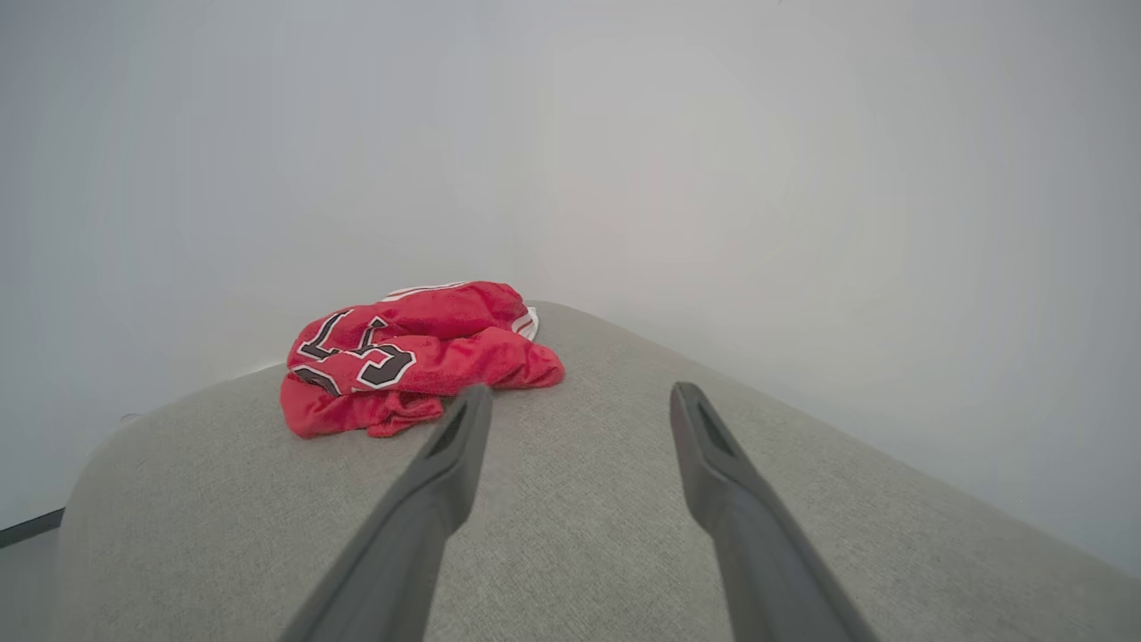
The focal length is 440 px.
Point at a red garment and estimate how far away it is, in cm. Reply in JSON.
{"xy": [394, 353], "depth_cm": 34.3}
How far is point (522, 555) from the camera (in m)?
0.247
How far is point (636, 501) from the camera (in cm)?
28.2
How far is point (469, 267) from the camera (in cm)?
96.0
